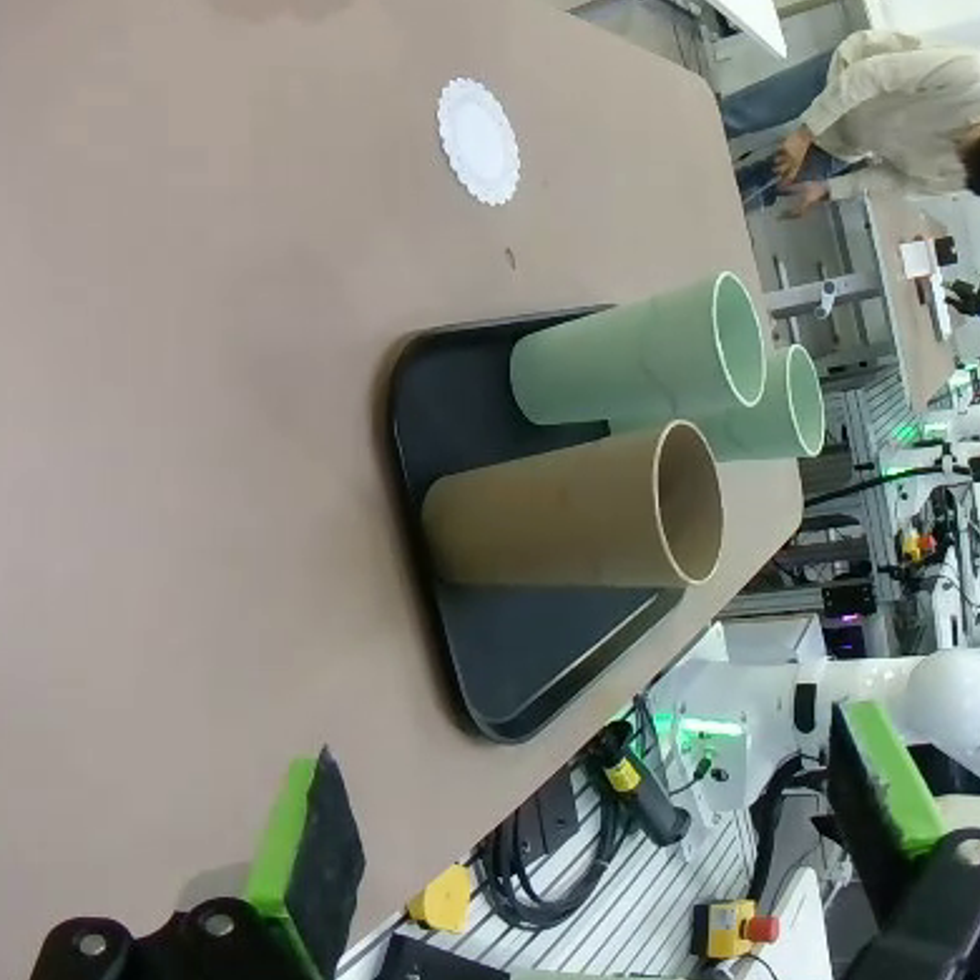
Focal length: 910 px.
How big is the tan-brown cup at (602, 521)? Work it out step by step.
Physical span ≈ 16.5 cm
Edge pixels: (435, 560), (719, 495)
Span in pixels = √((719 − 435)² + (560 − 495)²) = 291 px
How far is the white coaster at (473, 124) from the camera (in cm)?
67.1
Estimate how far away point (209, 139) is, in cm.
42.3
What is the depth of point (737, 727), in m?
1.010
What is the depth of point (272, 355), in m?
0.443
